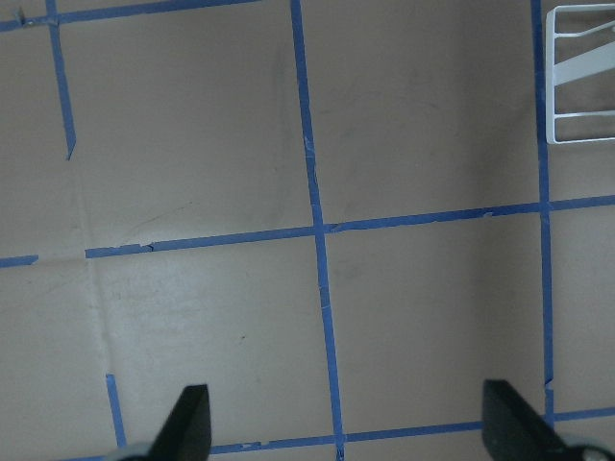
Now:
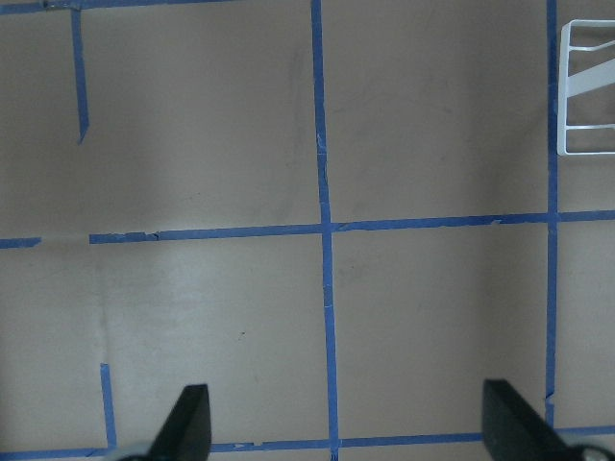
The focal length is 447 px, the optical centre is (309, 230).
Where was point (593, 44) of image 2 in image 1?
[579, 30]
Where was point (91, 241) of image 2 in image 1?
[87, 256]
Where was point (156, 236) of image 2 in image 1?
[150, 247]
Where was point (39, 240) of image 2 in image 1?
[36, 257]
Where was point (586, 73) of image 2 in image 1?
[574, 60]
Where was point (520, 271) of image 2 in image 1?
[514, 262]
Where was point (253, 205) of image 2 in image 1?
[244, 211]
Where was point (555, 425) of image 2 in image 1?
[556, 412]
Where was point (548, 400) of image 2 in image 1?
[547, 386]
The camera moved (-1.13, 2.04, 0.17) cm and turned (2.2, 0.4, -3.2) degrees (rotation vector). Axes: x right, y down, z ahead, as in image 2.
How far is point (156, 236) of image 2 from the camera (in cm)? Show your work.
Same point in image 1: (150, 247)
Lens distortion: small
With the camera's turn undone = (150, 247) rotated by (-2.2, -0.4, 3.2) degrees = (145, 255)
Parallax in y = 255 - 236 = 19 px
Pixels from centre = 255 - 230 = 25 px
Depth = (focal length × move down - pixels from centre × move ahead) / parallax = (447 × 2.04 - 25 × 0.17) / 19 = (911.88 - 4.25) / 19 = 907.63 / 19 = 47.8 cm
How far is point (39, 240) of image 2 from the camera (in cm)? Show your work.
Same point in image 1: (36, 257)
Lens distortion: small
With the camera's turn undone = (36, 257) rotated by (-2.2, -0.4, 3.2) degrees = (29, 259)
Parallax in y = 259 - 240 = 19 px
Pixels from centre = 259 - 230 = 29 px
Depth = (focal length × move down - pixels from centre × move ahead) / parallax = (447 × 2.04 - 29 × 0.17) / 19 = (911.88 - 4.93) / 19 = 906.95 / 19 = 47.7 cm
